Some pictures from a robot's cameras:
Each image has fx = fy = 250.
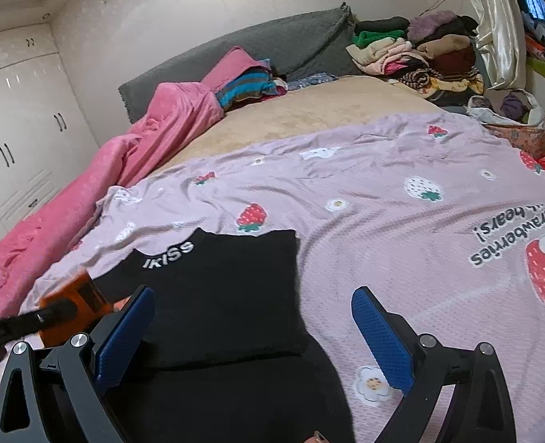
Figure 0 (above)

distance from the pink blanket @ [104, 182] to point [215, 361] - 795 millimeters.
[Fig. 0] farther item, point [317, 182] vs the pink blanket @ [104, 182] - The pink blanket @ [104, 182].
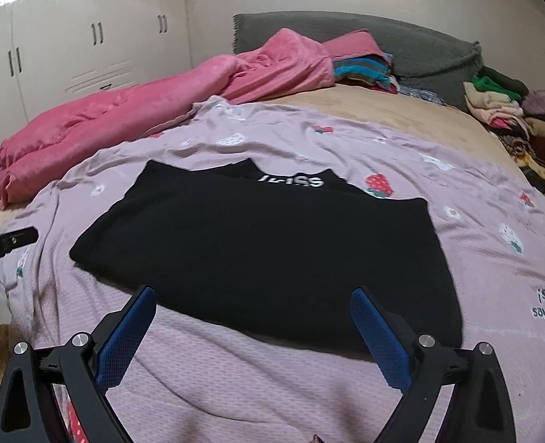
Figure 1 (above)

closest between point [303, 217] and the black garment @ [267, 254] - The black garment @ [267, 254].
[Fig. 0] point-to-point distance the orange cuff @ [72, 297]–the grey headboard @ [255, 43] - 2029 millimeters.
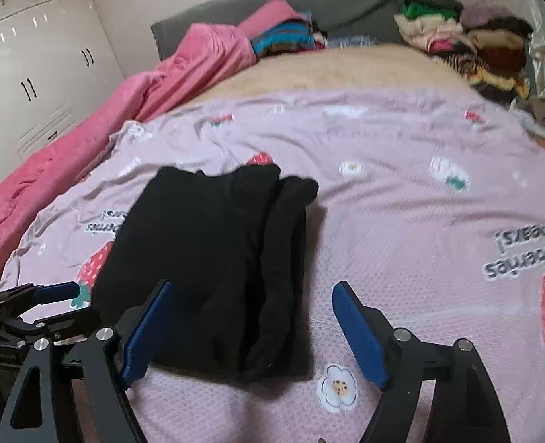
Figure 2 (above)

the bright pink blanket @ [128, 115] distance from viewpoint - 714 millimeters.
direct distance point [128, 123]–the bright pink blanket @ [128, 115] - 113 millimeters.
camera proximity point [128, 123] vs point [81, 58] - Point [128, 123].
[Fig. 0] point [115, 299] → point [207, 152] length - 686 millimeters.
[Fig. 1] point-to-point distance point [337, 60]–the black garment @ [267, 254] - 1567 millimeters.
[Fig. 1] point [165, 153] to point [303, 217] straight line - 293 millimeters.
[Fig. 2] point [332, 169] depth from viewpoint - 314 millimeters.
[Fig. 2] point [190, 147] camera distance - 466 millimeters.
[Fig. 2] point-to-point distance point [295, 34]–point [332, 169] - 1387 millimeters.
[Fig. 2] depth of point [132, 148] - 519 millimeters.
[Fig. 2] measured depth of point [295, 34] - 1176 millimeters.
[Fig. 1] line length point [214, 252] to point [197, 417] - 156 millimeters.
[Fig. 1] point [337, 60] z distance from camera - 1295 millimeters.
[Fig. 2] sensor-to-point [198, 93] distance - 926 millimeters.
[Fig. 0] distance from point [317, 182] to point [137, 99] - 2151 millimeters.
